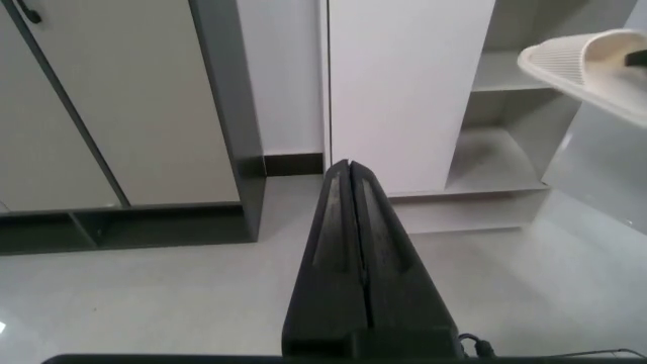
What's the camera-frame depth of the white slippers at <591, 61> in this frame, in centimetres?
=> 37.3 cm
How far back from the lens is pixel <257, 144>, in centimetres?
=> 81.8 cm
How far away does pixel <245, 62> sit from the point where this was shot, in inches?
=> 29.0 in
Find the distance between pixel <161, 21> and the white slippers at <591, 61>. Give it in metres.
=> 0.537 m
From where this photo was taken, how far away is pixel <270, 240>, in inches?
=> 29.9 in
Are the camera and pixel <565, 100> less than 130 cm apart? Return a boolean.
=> true
